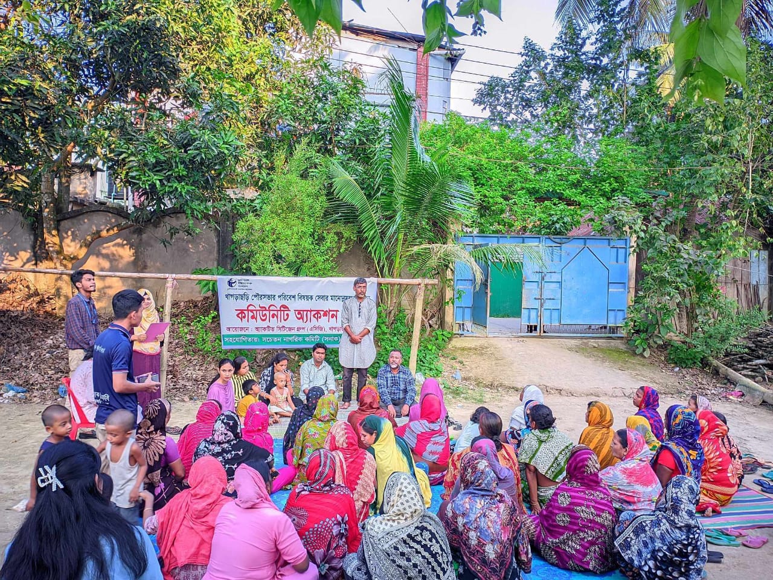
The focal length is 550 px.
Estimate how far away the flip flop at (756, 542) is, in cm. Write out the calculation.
Edges: (741, 541), (766, 542)
Real size ≈ 18.7 cm
Apparent size = √((766 − 741)² + (542 − 541)²) = 25 px
Distance from the camera = focal length × real size ÷ apparent size = 550 × 18.7 ÷ 25 = 411.4 cm
